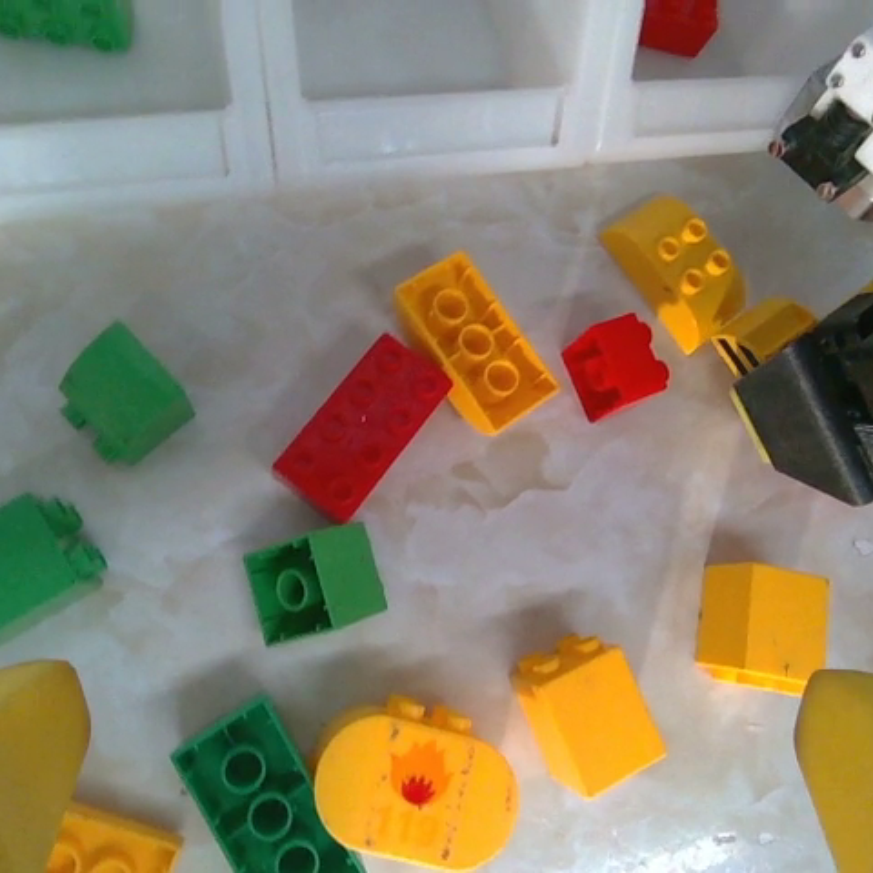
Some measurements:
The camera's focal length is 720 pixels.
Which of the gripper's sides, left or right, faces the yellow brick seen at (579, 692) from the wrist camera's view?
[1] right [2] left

1

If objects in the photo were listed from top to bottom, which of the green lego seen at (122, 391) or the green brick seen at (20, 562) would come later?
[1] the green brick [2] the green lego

1

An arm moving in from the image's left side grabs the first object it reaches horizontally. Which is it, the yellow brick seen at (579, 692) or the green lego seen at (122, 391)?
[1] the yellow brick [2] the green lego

2

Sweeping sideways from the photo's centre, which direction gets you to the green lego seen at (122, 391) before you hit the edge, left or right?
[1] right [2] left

2

